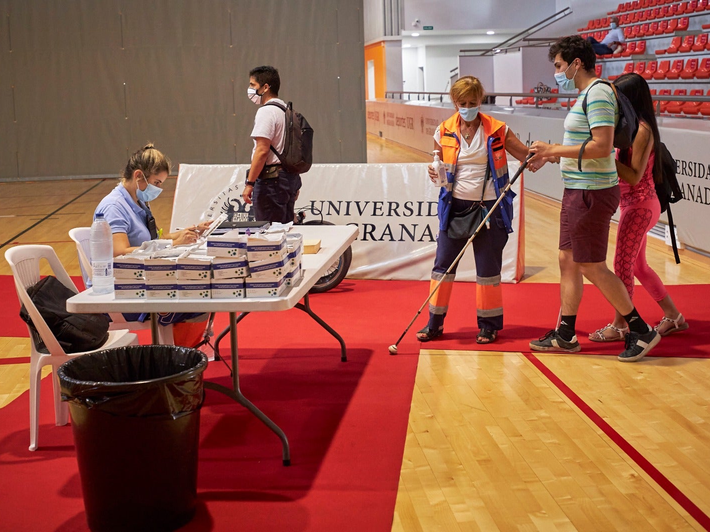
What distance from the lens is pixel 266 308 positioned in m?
2.71

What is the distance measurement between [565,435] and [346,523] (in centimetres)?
108

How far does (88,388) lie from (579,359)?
8.56ft

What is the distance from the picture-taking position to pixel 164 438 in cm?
239

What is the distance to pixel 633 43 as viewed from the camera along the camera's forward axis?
16.1m

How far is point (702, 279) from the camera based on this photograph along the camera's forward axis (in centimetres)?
559

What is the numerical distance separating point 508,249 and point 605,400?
2335mm

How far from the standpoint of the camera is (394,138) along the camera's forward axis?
63.3ft

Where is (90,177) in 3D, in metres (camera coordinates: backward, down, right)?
(-13.55, -1.54, -4.59)

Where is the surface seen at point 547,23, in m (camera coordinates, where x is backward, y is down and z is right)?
(-23.17, -7.15, 5.67)

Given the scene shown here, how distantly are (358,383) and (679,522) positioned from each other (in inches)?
66.6

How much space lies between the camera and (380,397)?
142 inches

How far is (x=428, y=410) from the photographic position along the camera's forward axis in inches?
136

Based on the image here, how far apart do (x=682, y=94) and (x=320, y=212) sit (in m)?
8.36

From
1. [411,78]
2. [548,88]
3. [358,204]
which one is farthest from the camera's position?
[411,78]

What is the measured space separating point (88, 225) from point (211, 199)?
3290mm

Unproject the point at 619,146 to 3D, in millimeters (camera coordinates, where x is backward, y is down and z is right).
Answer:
(-3786, -574, 1274)

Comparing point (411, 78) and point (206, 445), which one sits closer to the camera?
point (206, 445)

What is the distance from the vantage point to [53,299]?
3.22 m

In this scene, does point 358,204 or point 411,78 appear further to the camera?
point 411,78

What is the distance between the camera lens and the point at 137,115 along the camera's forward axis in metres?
13.4

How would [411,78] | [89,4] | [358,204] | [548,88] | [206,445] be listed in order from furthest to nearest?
[411,78], [548,88], [89,4], [358,204], [206,445]
